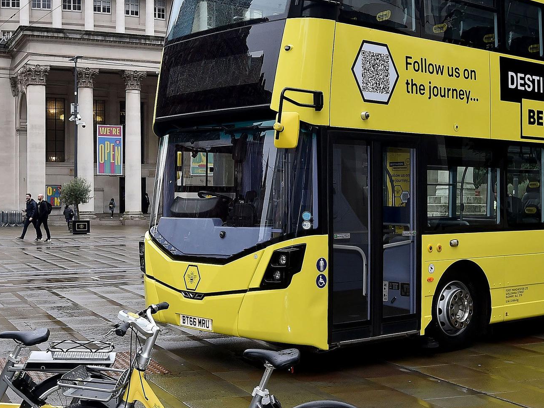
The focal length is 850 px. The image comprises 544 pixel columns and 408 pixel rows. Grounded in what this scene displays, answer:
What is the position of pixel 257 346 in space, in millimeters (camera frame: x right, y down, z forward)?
(-184, 1852, 10929)

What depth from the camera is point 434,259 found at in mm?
9745

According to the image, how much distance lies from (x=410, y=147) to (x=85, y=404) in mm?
5940

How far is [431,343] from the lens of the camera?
10.5m

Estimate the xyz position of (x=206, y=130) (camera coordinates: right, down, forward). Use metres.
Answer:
(-0.72, -0.80, 9.31)

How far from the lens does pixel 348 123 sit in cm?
887

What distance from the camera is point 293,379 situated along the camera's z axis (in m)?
8.69

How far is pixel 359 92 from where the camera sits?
8994 millimetres

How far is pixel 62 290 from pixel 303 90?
31.3ft

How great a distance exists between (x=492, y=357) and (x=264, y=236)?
3.44 m

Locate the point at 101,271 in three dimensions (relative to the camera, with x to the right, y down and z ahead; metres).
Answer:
(-4.16, 1.66, 20.79)

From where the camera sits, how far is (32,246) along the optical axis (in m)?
32.3

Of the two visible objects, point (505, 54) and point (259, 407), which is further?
point (505, 54)

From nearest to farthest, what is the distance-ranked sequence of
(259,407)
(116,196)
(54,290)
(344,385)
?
1. (259,407)
2. (344,385)
3. (54,290)
4. (116,196)

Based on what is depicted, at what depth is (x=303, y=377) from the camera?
8.78m

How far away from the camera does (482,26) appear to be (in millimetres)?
10385

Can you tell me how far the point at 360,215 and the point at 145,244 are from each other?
8.64 ft

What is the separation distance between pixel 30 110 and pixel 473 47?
5081 centimetres

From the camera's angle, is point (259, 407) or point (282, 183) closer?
point (259, 407)

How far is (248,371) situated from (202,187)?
2.05 meters

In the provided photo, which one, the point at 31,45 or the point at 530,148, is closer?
the point at 530,148

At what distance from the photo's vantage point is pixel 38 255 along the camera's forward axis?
27.0 meters

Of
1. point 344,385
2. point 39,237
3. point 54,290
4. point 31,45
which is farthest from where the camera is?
point 31,45
